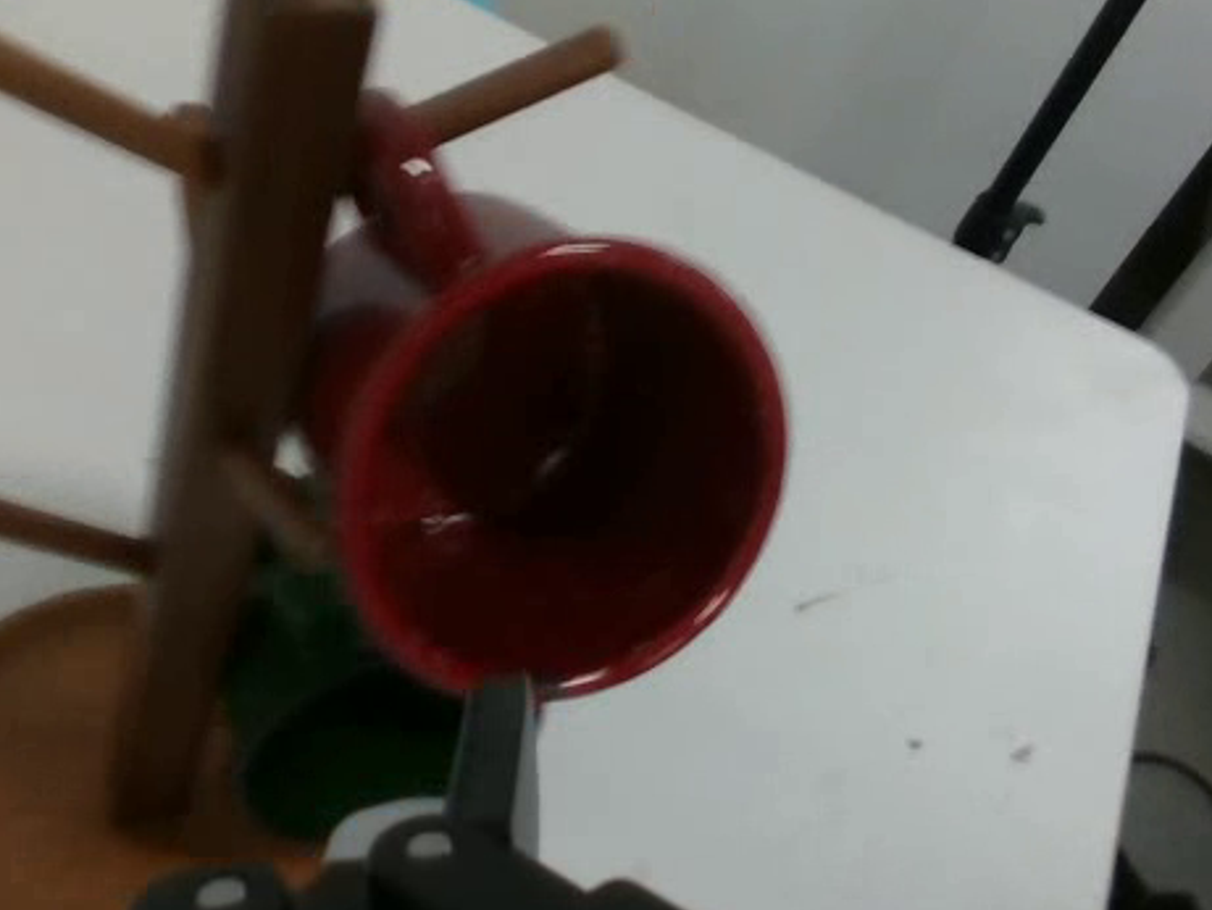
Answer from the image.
Operator: From the camera's view, does putting your hand on the left side of the red mug @ (542,414) and pushing move the red mug @ (542,414) toward the green mug @ (337,732)?
Robot: No.
Operator: Suppose the picture is mirrored left-to-right. Is the green mug @ (337,732) then to the right or left of the red mug @ (542,414)?
Robot: Right.
Operator: If you cropped rows off the bottom of the photo one at a time, which of the green mug @ (337,732) or the red mug @ (542,414) would disappear first?
Robot: The green mug.
